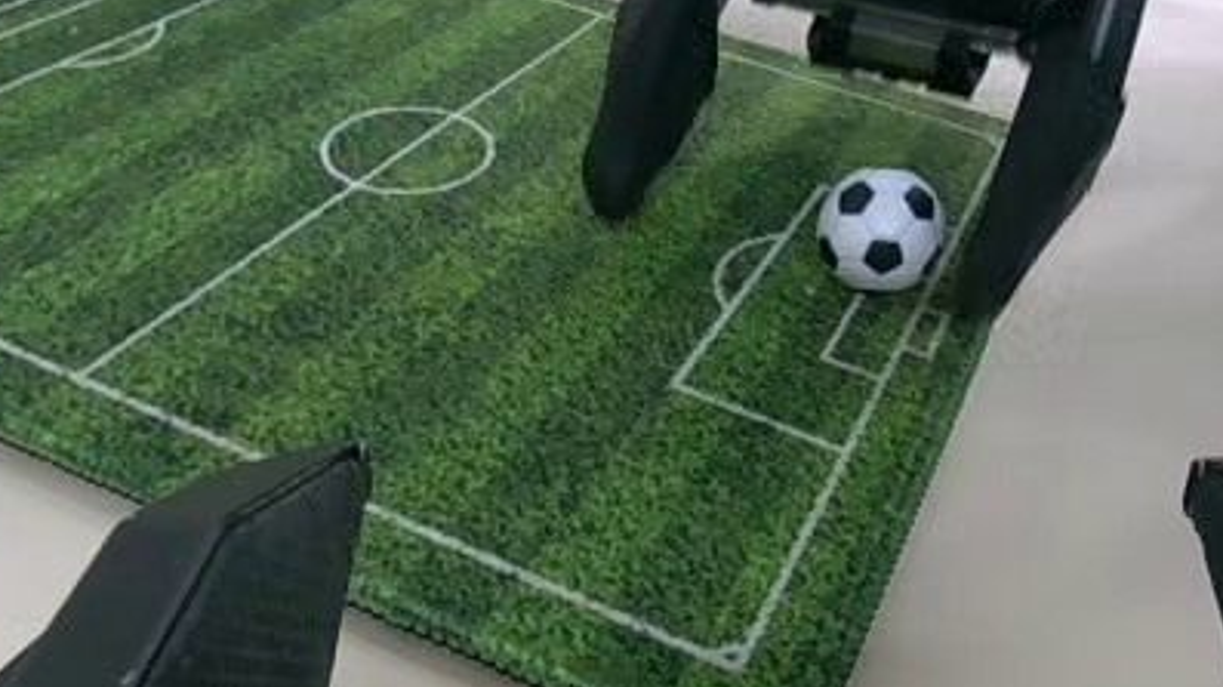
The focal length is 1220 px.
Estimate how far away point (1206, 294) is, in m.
0.262
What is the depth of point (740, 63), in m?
0.310
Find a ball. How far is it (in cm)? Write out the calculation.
Position in the image: (882, 226)
Opposite edges: (817, 231), (944, 231)
Apparent size = 944 - 817 = 127 px
Real size: about 2.4 cm
Distance from the camera = focal length * real size / apparent size = 1220 * 2.4 / 127 = 23.1 cm
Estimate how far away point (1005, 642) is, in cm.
17.5
